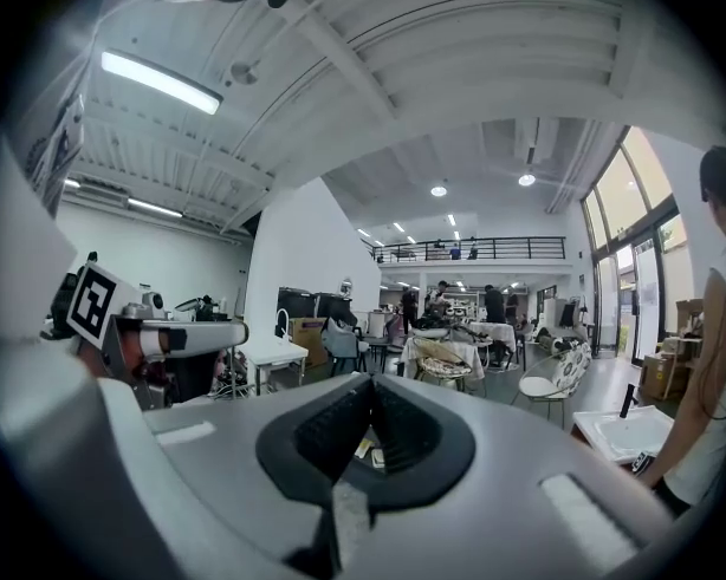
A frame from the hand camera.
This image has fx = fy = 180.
Between the surface at (510,308) and the surface at (441,366), the one more in the foreground is the surface at (441,366).
Between the surface at (522,190) and the surface at (233,217), the one more in the foreground is the surface at (233,217).
Between the surface at (257,354) and the surface at (507,288), the one more in the foreground is the surface at (257,354).
The distance from the camera to the surface at (529,202) is 4.52 metres.
